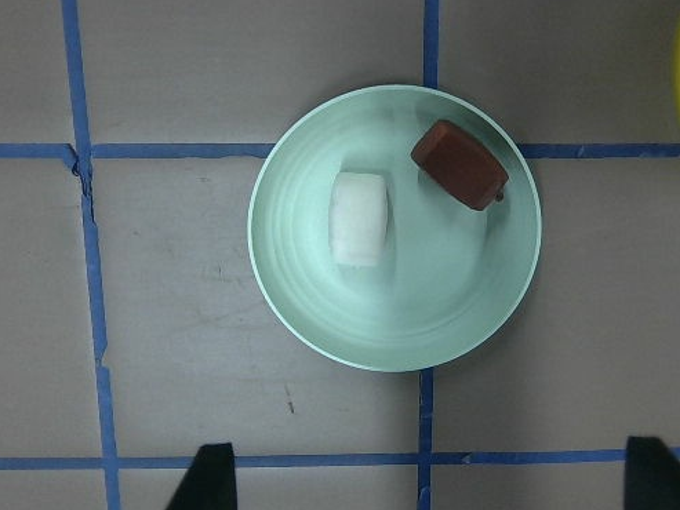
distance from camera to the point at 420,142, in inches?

16.0 inches

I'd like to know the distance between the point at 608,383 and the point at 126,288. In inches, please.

14.4 inches

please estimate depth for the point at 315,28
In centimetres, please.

42.3 centimetres

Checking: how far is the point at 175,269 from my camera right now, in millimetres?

467 millimetres

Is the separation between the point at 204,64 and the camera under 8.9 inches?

no

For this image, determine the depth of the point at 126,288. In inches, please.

18.5 inches

